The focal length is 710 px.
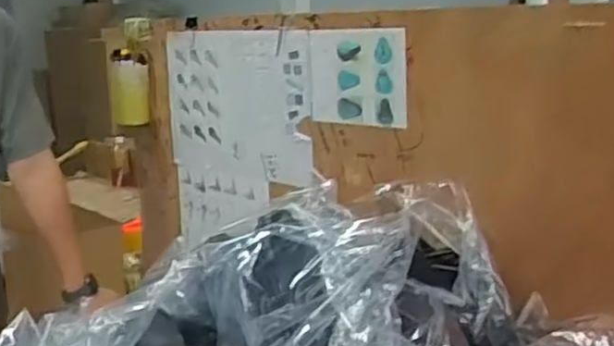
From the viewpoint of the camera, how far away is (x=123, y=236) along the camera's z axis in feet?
5.818

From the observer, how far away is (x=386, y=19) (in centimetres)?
111.4

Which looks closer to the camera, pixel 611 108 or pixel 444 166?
pixel 611 108

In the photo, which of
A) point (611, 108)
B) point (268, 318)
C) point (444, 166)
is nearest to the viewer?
point (268, 318)

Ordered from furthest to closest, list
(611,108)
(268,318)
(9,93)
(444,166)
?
(9,93) → (444,166) → (611,108) → (268,318)

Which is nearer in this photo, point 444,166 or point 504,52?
point 504,52

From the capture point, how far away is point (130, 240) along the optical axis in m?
1.774

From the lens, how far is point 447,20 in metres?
1.055

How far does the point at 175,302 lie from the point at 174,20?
77.6cm

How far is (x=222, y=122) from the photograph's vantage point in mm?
1436

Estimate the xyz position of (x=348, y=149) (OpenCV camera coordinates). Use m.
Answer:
(0.072, -0.041, 1.249)

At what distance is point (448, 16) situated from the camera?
1049mm

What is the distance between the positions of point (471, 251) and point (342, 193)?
35.6cm

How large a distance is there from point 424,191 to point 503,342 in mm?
243

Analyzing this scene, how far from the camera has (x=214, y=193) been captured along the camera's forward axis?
1516 mm

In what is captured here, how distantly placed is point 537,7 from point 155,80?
2.779ft

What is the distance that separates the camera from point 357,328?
2.651ft

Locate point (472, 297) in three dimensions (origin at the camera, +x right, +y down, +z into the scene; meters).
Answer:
(0.222, 0.167, 0.972)

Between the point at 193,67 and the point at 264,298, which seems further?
the point at 193,67

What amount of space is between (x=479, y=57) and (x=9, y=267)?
42.30 inches

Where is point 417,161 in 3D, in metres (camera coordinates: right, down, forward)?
(0.182, -0.019, 1.182)

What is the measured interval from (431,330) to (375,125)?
0.383m

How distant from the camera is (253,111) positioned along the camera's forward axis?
4.473ft
